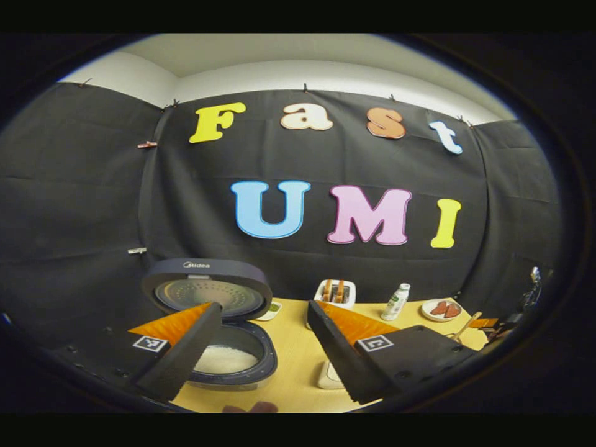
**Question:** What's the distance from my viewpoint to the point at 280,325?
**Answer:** 23.4 in.

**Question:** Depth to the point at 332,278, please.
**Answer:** 32.2 in.

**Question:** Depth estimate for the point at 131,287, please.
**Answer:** 29.8 in.

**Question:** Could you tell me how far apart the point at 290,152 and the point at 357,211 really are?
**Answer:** 15.7 in.

